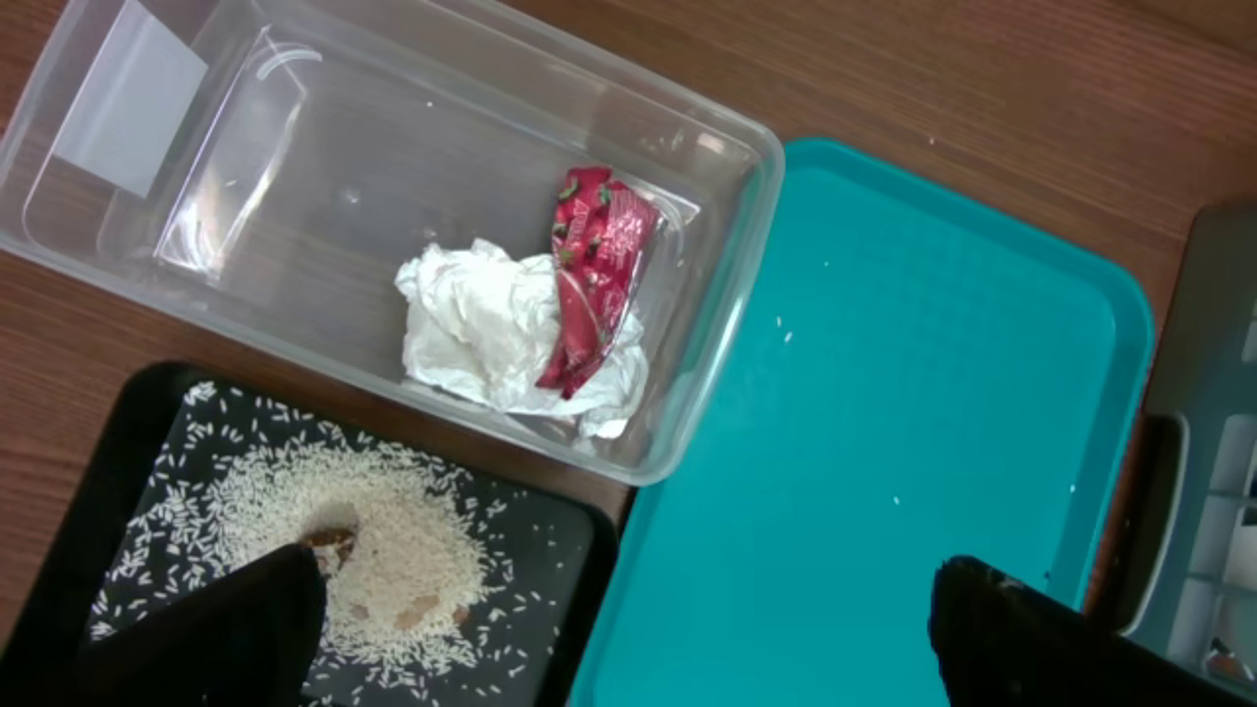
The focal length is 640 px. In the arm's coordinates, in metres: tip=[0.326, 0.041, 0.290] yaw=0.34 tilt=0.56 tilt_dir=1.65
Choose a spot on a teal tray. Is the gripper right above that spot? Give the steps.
Teal tray: pixel (910, 440)
Going straight down, the gripper lands at: (558, 464)
Offset right in the picture: about 0.234 m
Offset up in the picture: about 0.006 m
Picture right, in the arm's axes = (cos(yaw), sin(yaw)) = (cos(0.34), sin(0.34)) = (0.943, 0.333)
Picture up, in the arm's axes = (-sin(yaw), cos(yaw)) = (-0.333, 0.943)
Move = offset right * picture right + offset up * picture up = 0.234 * (0.943, 0.333) + 0.006 * (-0.333, 0.943) = (0.219, 0.084) m
Target = tip + move = (0.326, 0.041) + (0.219, 0.084) = (0.545, 0.125) m
Length of the move = sqrt(0.219^2 + 0.084^2) = 0.235 m
Lined up (within 0.02 m)? 0.235 >= 0.02, so no
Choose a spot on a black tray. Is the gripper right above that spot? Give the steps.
Black tray: pixel (552, 531)
Going straight down, the gripper lands at: (558, 464)
Offset right in the picture: about 0.002 m
Offset up in the picture: about -0.048 m
Picture right, in the arm's axes = (cos(yaw), sin(yaw)) = (cos(0.34), sin(0.34)) = (0.943, 0.333)
Picture up, in the arm's axes = (-sin(yaw), cos(yaw)) = (-0.333, 0.943)
Move = offset right * picture right + offset up * picture up = 0.002 * (0.943, 0.333) + (-0.048) * (-0.333, 0.943) = (0.018, -0.045) m
Target = tip + move = (0.326, 0.041) + (0.018, -0.045) = (0.344, -0.004) m
Length of the move = sqrt(0.018^2 + (-0.045)^2) = 0.048 m
Lined up (within 0.02 m)? 0.048 >= 0.02, so no
